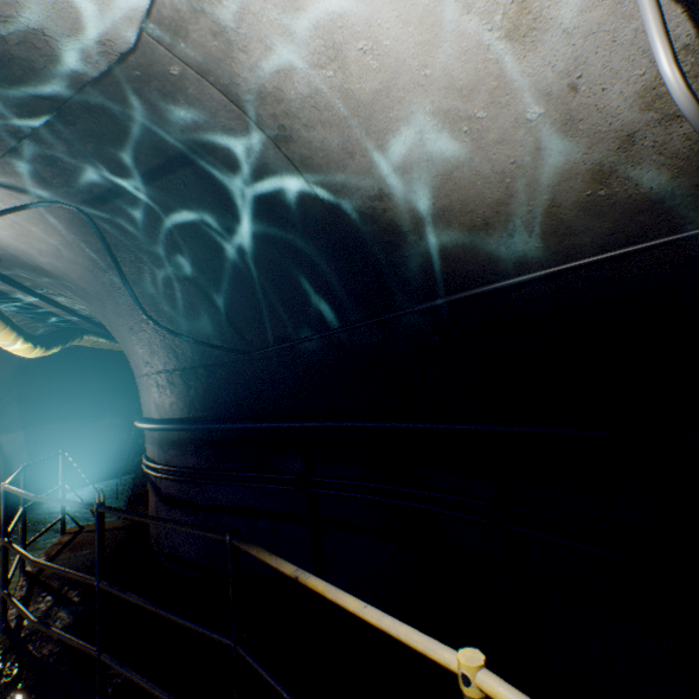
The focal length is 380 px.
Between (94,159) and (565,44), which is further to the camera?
(94,159)

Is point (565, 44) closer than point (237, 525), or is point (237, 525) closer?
point (565, 44)

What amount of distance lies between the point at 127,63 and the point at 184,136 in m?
0.47

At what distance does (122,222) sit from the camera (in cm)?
331

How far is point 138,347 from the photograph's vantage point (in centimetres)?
448

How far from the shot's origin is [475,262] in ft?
7.23

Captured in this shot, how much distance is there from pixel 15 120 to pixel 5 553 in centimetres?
383

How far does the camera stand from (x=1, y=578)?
3644mm

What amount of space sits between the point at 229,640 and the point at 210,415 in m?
2.36

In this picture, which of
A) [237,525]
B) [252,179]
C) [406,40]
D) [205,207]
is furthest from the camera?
[237,525]

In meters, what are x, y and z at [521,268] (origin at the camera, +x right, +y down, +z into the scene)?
(0.93, -0.44, 2.05)

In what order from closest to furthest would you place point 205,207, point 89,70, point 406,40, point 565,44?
point 565,44
point 406,40
point 89,70
point 205,207

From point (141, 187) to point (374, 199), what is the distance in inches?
75.7

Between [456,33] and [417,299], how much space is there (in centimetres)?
142

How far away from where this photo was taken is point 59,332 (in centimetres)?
830

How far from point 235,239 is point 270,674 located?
2.78 meters

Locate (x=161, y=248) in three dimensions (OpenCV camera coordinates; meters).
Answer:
(-1.72, -0.93, 3.44)

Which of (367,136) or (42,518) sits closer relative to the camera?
(367,136)

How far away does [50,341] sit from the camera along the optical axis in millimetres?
7582

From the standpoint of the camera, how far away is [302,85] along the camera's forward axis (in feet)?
6.57

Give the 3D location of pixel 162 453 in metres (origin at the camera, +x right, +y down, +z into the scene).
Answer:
(-2.20, 1.21, 4.49)

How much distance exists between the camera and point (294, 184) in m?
2.58

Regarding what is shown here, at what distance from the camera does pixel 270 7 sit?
1.71m
